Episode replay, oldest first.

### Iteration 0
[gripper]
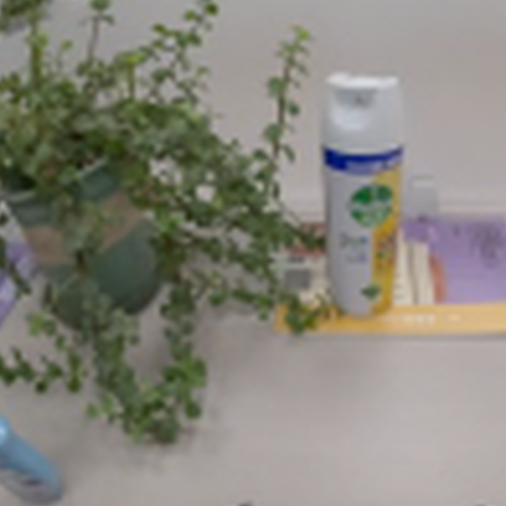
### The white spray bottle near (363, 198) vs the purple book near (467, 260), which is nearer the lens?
white spray bottle


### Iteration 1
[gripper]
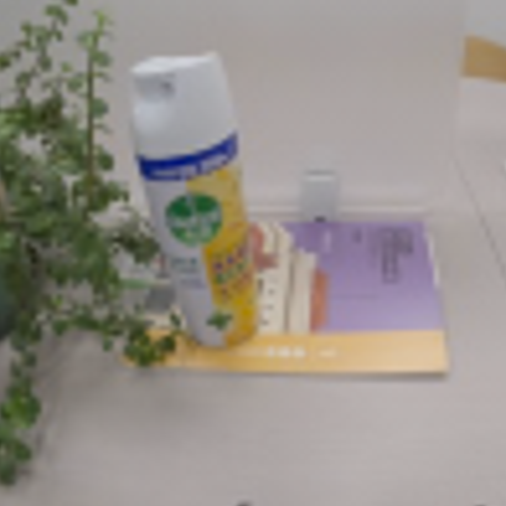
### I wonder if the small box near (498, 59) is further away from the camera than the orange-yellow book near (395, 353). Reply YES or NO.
YES

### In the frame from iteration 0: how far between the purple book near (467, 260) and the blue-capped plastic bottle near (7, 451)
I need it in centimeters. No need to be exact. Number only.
46

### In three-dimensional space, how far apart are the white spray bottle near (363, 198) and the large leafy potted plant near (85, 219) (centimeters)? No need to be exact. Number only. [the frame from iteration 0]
21

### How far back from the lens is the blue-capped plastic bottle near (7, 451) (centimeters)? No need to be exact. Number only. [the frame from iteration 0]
26

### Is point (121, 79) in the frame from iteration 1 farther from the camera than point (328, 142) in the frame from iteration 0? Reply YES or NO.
YES

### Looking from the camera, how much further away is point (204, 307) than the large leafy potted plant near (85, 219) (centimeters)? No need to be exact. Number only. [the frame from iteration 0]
12

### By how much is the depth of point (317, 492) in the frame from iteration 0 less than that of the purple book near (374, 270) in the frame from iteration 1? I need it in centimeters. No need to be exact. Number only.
11

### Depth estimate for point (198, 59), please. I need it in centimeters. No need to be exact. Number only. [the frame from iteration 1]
24

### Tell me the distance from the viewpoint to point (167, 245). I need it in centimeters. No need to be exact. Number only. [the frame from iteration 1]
29

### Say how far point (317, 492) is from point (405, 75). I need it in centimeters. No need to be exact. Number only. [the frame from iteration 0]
41

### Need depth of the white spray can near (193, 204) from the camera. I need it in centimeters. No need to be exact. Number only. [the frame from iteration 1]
27

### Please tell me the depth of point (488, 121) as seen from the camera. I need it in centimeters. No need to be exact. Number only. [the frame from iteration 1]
66

